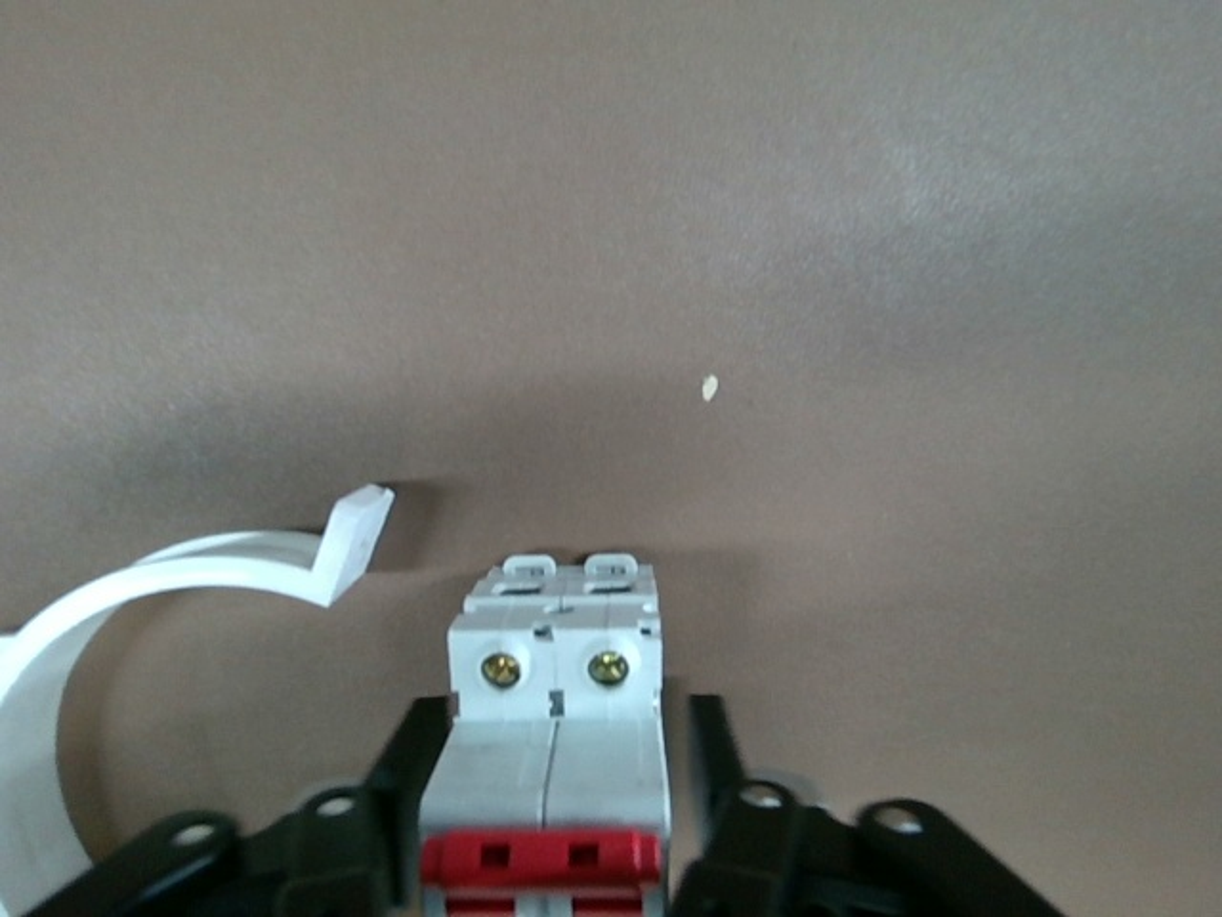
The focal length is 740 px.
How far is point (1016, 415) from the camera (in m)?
0.155
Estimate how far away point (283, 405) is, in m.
0.156
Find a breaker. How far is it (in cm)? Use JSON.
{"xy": [545, 807], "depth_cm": 10.2}
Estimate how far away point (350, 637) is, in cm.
16.4
